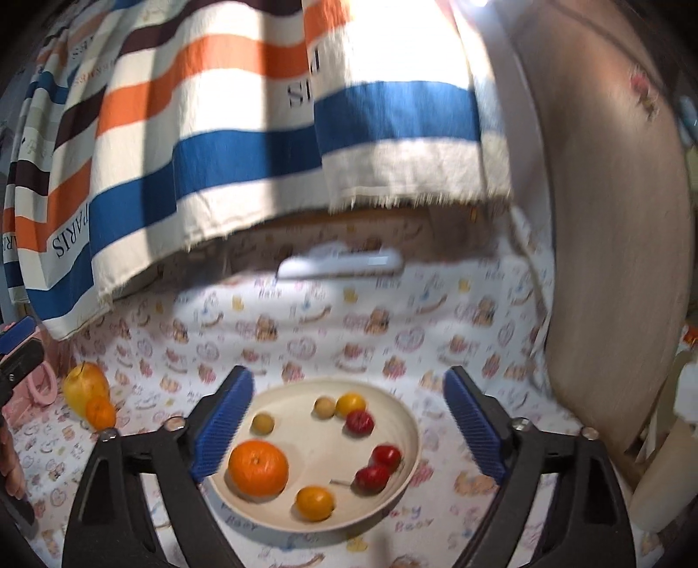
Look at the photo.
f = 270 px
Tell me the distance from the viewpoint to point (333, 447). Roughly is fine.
Approx. 22 cm
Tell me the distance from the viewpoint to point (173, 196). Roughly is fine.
Approx. 24 cm
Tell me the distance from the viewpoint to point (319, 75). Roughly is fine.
Approx. 20 cm
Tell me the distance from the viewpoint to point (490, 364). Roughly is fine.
Approx. 30 cm
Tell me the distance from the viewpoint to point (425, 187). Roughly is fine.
Approx. 21 cm
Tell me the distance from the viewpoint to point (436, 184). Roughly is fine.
Approx. 21 cm
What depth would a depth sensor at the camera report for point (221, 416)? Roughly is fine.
Approx. 7 cm
